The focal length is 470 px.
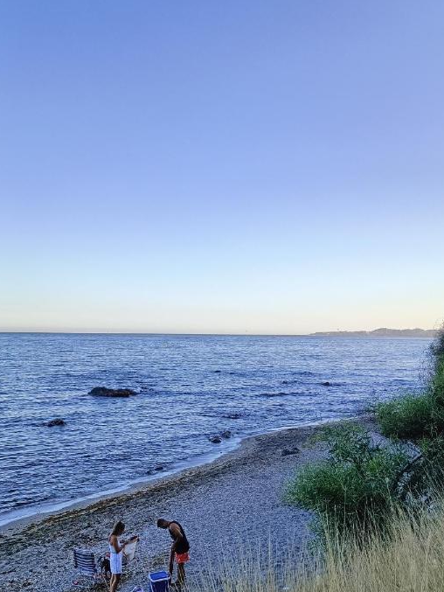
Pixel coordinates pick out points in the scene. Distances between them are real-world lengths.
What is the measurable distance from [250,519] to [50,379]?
1921 inches

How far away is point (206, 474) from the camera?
67.7 ft

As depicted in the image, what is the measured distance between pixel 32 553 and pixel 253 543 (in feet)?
19.8

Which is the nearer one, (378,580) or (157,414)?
(378,580)

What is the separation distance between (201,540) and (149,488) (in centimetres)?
618

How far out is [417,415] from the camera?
11.7 meters

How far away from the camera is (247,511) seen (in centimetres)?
1538

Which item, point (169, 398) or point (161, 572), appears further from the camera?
point (169, 398)

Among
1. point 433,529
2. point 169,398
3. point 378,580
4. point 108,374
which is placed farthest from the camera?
point 108,374

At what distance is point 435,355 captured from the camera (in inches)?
1129

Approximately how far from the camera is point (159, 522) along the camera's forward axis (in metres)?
10.0

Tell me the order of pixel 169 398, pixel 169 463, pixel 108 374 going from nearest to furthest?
1. pixel 169 463
2. pixel 169 398
3. pixel 108 374

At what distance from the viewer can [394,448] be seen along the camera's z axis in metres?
10.9

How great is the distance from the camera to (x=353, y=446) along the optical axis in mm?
9914

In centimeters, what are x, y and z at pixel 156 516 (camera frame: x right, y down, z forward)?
(-219, 737, 1548)

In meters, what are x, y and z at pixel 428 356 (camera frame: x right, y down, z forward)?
(14.00, 4.16, 31.66)

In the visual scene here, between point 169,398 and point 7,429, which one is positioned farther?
point 169,398

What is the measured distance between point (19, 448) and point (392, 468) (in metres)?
21.1

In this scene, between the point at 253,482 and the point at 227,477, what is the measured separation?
1366mm

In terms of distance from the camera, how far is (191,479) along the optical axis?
783 inches

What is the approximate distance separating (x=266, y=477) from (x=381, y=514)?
11.6 meters

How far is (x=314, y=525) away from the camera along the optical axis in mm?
9537

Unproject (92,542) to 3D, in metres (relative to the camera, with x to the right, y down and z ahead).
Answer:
(-3.74, 7.13, 13.39)
